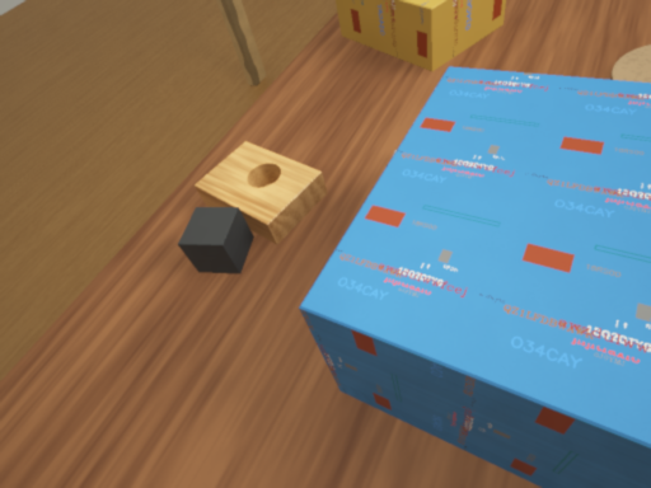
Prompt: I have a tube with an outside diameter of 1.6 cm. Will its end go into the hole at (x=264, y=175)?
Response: Yes

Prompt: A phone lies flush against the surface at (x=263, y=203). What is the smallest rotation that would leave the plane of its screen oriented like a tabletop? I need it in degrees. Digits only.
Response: 0

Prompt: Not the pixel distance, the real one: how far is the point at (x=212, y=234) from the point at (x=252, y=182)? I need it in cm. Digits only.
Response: 7.0

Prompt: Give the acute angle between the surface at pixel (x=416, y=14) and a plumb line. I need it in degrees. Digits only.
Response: 0

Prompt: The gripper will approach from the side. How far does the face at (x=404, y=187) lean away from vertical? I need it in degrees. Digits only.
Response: 90

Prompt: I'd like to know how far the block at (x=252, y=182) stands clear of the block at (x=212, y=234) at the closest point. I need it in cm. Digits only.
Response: 0.4

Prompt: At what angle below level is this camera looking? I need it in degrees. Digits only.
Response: 49

